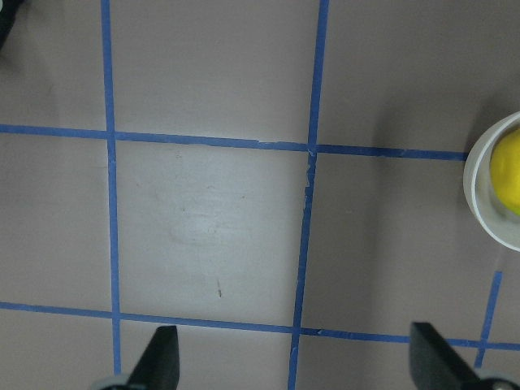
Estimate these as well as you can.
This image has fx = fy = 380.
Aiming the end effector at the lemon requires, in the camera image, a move up.
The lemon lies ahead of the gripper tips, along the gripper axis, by 25 centimetres.
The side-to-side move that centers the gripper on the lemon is 24 centimetres to the right.
